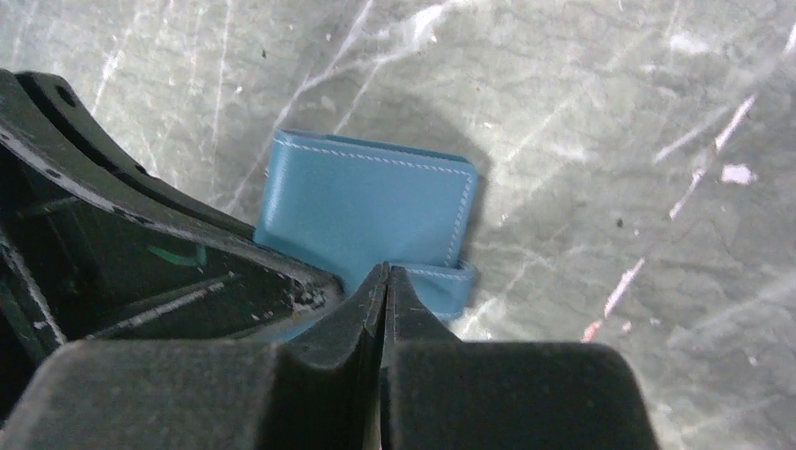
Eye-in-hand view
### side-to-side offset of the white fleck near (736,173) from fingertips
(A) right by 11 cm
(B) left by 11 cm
(A)

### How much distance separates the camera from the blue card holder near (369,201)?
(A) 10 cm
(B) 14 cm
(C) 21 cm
(B)

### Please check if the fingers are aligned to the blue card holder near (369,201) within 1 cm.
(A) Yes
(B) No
(B)

